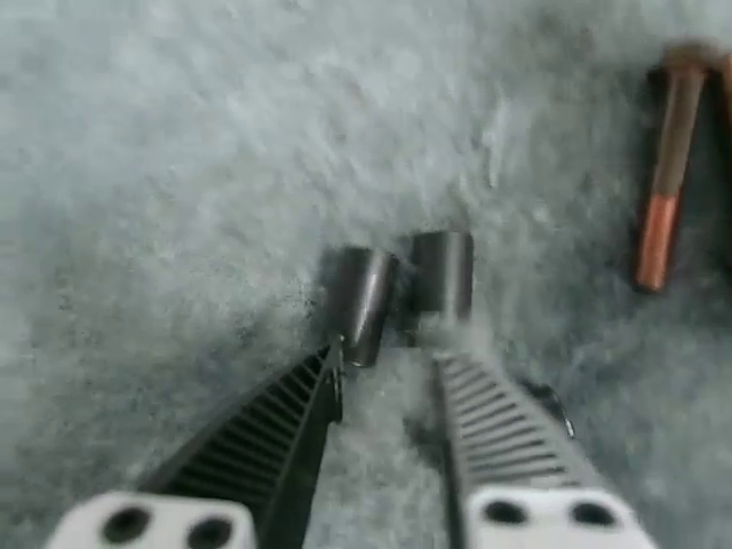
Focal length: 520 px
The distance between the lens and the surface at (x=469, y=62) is one hundred seventy-nine millimetres.
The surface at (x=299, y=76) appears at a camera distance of one hundred ninety millimetres.
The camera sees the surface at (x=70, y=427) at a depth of one hundred seventy-five millimetres.
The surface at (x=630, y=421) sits one hundred forty-six millimetres from the camera.
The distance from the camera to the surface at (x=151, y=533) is seventy millimetres.
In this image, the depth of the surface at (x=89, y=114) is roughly two hundred two millimetres.
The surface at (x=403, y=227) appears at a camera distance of one hundred sixty-nine millimetres.
